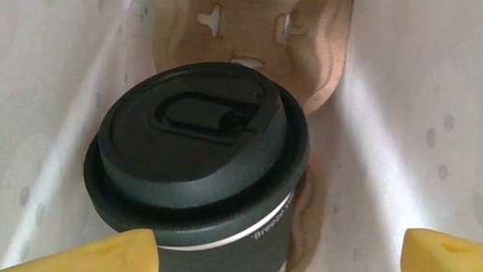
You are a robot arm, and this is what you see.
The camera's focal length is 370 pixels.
Give the distance from the end effector fingertips to the round black plastic lid at pixel (169, 157).

Distance is 2.2 inches.

